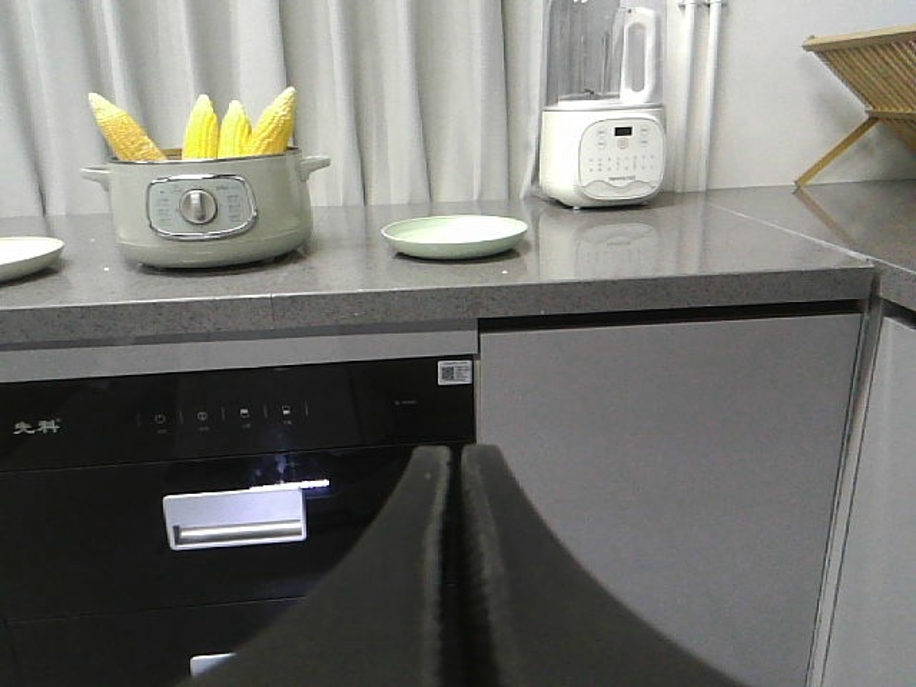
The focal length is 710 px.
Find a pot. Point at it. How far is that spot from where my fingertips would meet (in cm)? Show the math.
Where the fingertips would meet: at (459, 497), depth ≈ 12.0 cm
Pot: at (226, 211), depth ≈ 82.5 cm
Forward = object depth - fingertip depth = 82.5 - 12.0 = 70.5 cm
Right of the fingertips ≈ -26.9 cm
Down from the fingertips ≈ -15.8 cm
Straight-line distance = sqrt(forward^2 + right^2 + down^2) = sqrt(70.5^2 + (-26.9)^2 + (-15.8)^2) = 77.1 cm
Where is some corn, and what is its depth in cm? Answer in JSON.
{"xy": [132, 146], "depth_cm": 87.2}
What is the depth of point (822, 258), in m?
0.845
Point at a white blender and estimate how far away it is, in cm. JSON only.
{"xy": [603, 118], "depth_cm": 115.5}
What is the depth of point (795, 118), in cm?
138.7
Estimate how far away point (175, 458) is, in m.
0.824
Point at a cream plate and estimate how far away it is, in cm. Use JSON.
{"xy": [434, 244], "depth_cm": 86.6}
